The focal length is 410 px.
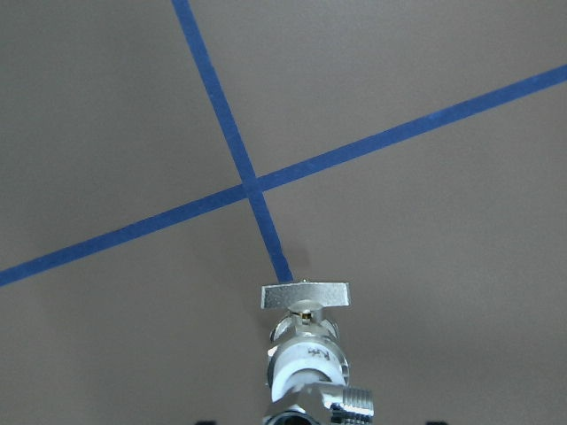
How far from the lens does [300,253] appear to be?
273mm

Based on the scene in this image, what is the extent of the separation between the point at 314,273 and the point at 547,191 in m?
0.160

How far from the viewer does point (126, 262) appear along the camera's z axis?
27.8cm

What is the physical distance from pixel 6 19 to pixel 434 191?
1.005 ft

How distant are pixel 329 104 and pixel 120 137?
5.53 inches

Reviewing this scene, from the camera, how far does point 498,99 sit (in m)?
0.263

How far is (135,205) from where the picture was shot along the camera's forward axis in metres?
0.275

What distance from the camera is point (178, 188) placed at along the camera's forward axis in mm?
273

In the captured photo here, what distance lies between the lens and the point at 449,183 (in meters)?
0.267

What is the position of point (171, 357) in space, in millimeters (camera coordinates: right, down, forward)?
(-77, 100, 281)

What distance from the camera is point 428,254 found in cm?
27.0

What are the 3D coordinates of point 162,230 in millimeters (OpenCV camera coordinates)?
(-82, 13, 276)

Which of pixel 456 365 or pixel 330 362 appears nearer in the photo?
pixel 330 362

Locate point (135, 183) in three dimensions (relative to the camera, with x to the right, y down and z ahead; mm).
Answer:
(-99, -18, 274)

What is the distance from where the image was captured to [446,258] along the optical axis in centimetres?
27.0

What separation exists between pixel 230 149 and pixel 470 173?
0.158 m

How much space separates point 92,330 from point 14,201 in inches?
4.06

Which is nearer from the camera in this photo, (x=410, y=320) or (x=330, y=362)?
(x=330, y=362)

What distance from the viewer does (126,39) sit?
0.269 m

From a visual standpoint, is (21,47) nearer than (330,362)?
No
